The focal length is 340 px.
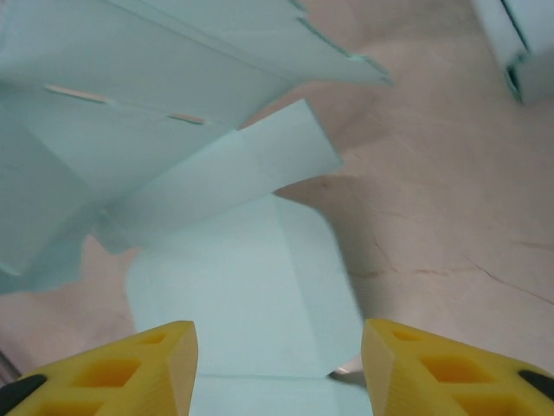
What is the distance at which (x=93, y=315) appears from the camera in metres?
0.35

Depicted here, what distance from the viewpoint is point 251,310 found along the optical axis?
0.710ft

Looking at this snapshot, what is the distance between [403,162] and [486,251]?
0.172 ft

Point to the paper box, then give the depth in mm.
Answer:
(243, 277), 220 mm

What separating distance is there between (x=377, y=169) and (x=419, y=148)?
2.2cm

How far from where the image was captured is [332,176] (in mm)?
185

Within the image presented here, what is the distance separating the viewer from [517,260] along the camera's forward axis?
133 mm

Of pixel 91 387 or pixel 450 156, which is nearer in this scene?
pixel 91 387

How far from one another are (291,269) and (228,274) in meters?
0.05

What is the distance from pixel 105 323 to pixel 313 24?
321 mm

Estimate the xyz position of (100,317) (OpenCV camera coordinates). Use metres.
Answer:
(-0.173, 0.109, 0.339)

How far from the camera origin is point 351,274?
0.18 meters

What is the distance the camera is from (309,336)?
0.19m

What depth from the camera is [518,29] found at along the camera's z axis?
0.10 metres

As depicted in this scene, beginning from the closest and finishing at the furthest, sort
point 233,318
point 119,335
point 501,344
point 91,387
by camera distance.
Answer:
point 91,387
point 501,344
point 233,318
point 119,335

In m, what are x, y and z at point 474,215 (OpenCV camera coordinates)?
(0.086, 0.003, 0.143)

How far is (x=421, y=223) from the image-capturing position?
0.16 metres

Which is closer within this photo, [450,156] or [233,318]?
[450,156]
